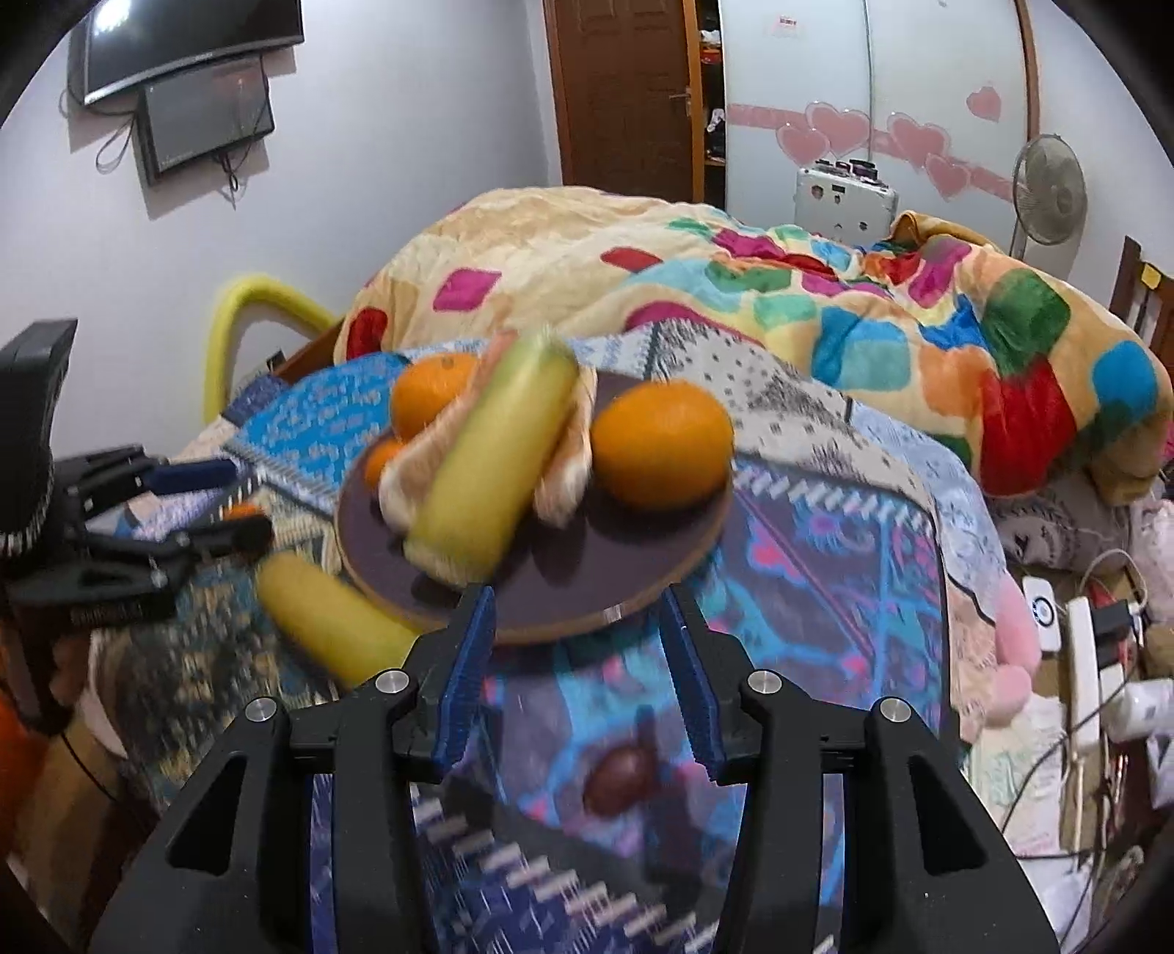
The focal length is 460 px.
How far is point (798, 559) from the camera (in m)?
0.185
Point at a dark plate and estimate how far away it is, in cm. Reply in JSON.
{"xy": [572, 581], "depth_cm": 18.0}
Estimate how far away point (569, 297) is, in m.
0.511
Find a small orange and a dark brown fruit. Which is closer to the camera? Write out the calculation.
Small orange: at (662, 442), depth: about 17.6 cm
Dark brown fruit: at (621, 780), depth: about 11.7 cm
Depths: 11.7 < 17.6
Answer: dark brown fruit
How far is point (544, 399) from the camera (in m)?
0.180
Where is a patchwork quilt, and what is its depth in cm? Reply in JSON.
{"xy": [943, 332], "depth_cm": 44.8}
